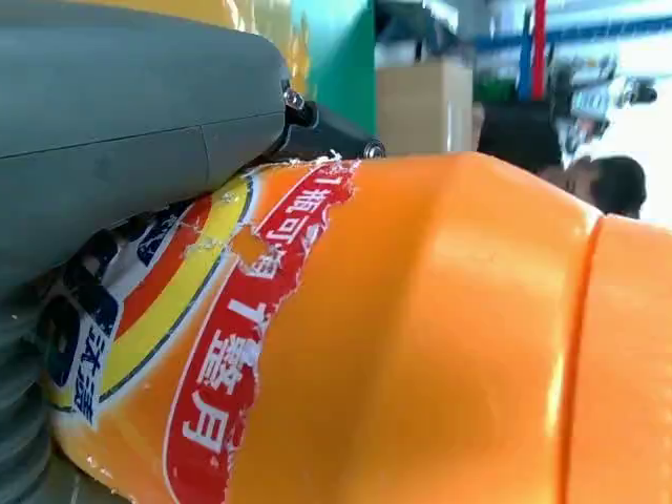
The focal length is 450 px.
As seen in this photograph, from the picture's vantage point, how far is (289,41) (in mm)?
529

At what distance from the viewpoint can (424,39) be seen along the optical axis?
77.3 centimetres

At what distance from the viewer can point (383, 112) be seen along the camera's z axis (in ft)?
2.468

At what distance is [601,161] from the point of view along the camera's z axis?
116.6 centimetres
